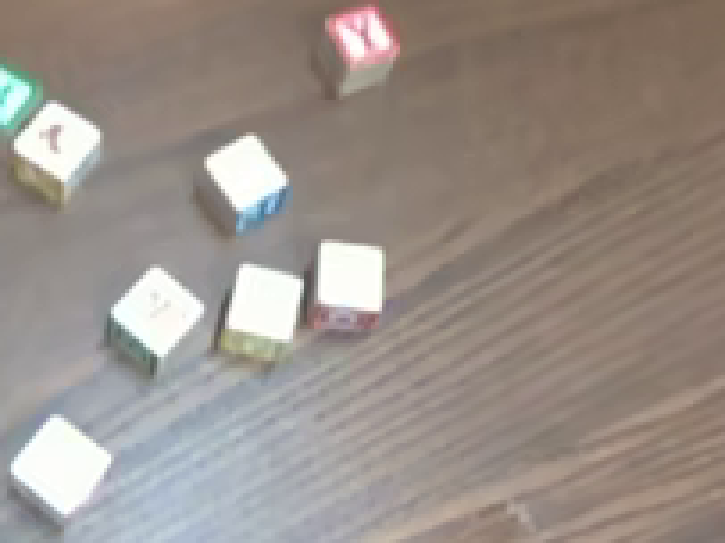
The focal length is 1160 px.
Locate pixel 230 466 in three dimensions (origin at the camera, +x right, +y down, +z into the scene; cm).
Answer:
(-6.0, 8.5, 52.0)

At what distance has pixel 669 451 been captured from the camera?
57.5cm

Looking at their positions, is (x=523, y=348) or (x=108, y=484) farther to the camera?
(x=523, y=348)

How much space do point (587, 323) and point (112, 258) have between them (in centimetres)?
23.6

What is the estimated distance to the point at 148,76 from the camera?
0.589 meters

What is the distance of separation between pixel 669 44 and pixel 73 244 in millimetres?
362

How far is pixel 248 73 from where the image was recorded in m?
0.605

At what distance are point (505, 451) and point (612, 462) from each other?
52mm

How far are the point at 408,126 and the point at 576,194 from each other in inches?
3.73

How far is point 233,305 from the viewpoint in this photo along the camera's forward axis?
51.9 cm

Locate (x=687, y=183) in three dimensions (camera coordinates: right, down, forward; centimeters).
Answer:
(17.2, -4.8, 64.2)

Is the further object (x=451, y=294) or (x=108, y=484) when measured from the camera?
(x=451, y=294)

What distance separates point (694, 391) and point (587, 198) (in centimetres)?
11.0

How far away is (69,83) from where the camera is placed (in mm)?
576

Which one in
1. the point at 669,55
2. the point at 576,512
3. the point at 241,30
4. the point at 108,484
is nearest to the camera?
the point at 108,484

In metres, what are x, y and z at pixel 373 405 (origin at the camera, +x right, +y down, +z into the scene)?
(0.003, 0.061, 0.548)

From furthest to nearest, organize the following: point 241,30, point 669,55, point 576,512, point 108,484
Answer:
point 669,55, point 241,30, point 576,512, point 108,484

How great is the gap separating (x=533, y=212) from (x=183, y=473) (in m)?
0.227

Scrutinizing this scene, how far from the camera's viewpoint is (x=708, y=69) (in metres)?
0.679

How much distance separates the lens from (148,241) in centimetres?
55.3

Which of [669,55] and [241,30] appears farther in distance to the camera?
[669,55]

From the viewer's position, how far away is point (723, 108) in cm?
66.9

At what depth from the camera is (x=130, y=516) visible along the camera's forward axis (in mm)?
501
